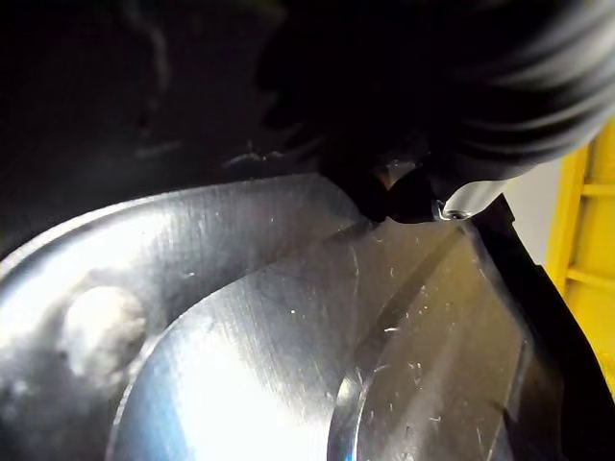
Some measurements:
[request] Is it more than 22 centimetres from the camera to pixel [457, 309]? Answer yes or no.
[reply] No.
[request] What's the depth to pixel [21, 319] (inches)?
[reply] Approximately 1.9 inches.
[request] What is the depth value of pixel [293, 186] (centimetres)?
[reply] Approximately 8.3 centimetres.
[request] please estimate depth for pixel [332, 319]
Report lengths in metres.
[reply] Approximately 0.089 metres.
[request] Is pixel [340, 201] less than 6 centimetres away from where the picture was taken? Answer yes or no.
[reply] No.
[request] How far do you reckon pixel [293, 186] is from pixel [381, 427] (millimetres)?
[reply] Approximately 86 millimetres.
